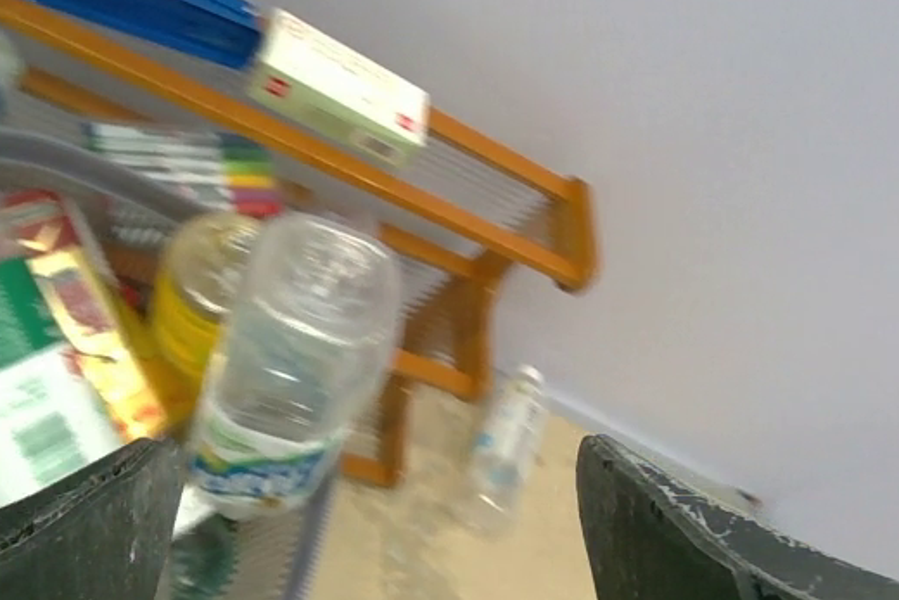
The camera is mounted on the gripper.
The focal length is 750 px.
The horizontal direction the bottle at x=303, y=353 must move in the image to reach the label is left.
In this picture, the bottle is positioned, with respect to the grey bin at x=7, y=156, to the right.
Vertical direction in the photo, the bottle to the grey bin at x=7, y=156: up.
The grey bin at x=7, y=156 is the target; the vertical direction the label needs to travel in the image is up.
